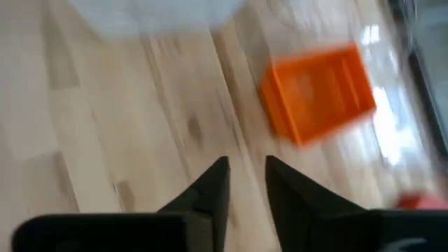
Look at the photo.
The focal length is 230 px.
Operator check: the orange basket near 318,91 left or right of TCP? Hmm, right.
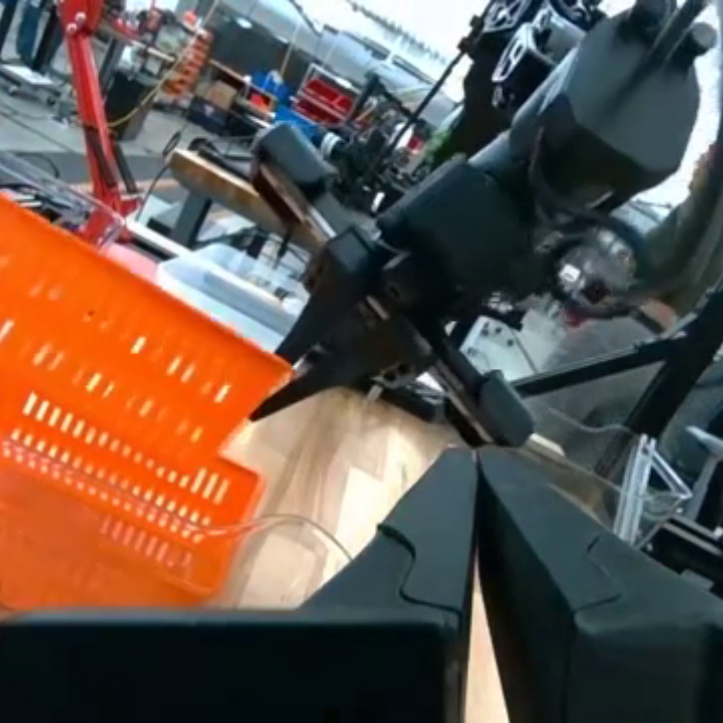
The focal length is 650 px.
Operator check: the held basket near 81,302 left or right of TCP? Hmm, left.
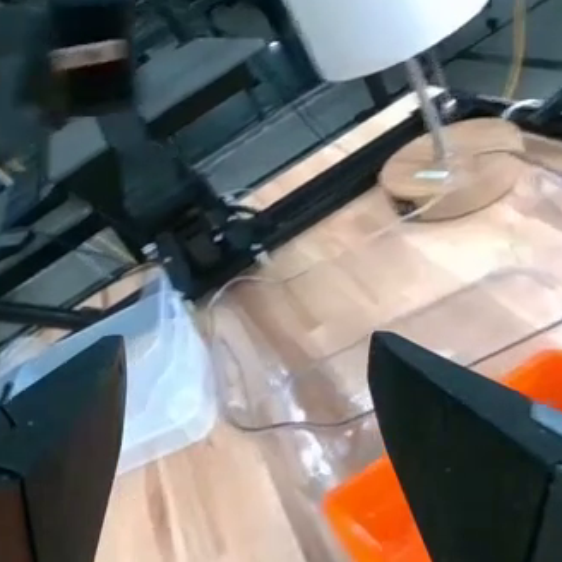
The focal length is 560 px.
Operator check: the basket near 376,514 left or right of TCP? Hmm, right.
